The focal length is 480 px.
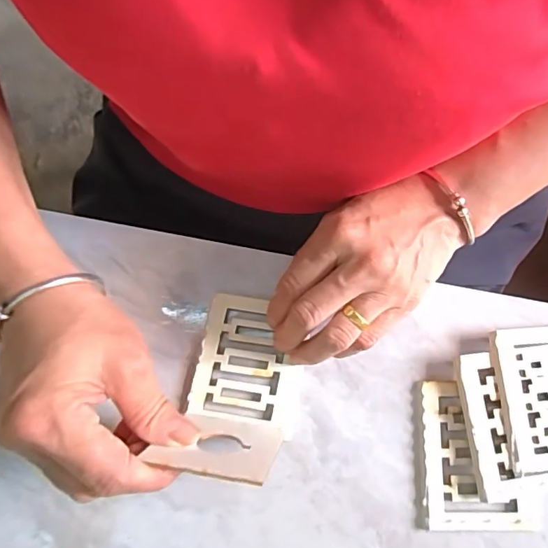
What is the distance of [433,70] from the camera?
180mm

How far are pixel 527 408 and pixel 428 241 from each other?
116mm

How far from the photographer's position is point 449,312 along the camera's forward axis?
0.30 metres

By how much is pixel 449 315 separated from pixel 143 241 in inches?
8.33

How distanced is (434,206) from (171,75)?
6.06 inches

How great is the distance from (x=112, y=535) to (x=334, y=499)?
4.98 inches

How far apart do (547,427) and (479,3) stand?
0.765 ft

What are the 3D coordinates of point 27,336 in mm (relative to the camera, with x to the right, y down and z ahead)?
(-109, 28, 252)

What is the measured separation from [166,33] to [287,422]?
216 mm

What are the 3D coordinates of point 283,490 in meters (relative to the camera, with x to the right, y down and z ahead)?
(0.010, 0.125, 0.289)

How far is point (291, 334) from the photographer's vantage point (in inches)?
10.76

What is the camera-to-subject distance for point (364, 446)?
288 millimetres

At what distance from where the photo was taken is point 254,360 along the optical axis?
0.31 metres

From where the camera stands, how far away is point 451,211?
26.5cm

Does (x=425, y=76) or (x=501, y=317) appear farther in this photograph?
(x=501, y=317)

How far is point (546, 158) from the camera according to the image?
25.4 cm

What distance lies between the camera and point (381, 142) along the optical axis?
214 mm

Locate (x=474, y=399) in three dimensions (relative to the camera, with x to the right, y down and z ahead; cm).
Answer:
(12.1, 7.4, 27.2)

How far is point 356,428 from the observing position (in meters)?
0.29
